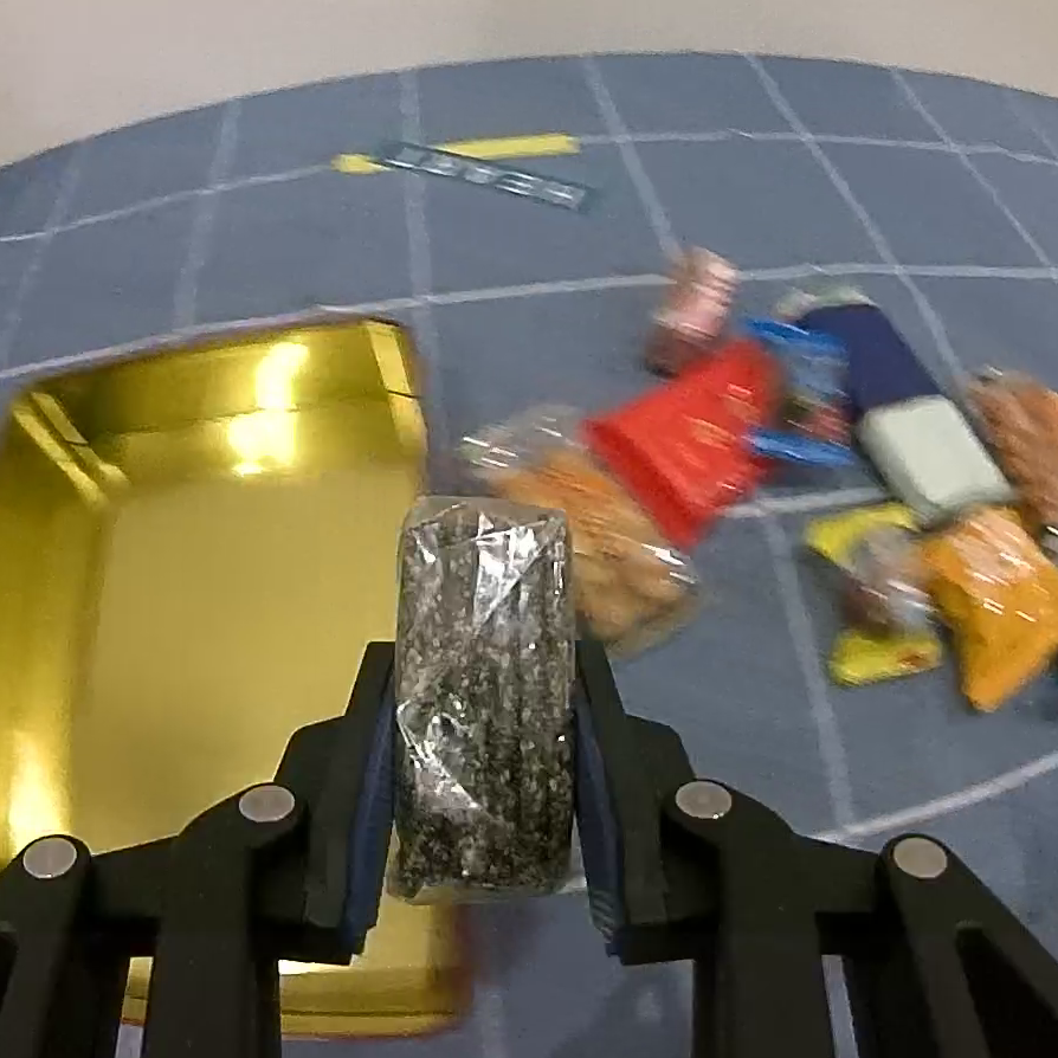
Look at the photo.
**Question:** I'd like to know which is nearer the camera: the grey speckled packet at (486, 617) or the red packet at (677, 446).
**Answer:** grey speckled packet

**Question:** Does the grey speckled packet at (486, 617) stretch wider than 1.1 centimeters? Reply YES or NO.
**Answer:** YES.

